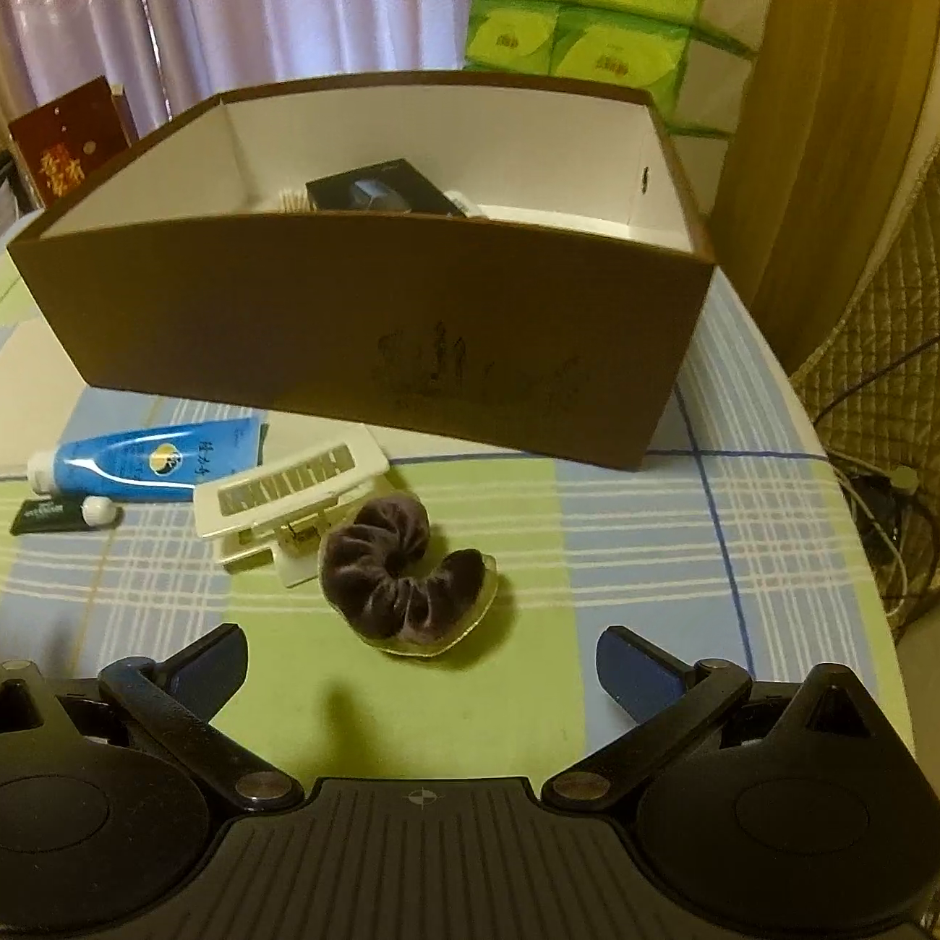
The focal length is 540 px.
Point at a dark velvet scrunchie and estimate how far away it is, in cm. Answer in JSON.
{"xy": [369, 553], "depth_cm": 19.1}
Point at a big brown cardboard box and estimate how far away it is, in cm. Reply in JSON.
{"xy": [537, 325], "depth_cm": 18.8}
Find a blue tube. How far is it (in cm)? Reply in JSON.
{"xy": [147, 465], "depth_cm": 25.4}
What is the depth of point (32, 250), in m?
0.207
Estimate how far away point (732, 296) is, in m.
0.319
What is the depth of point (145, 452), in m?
0.257
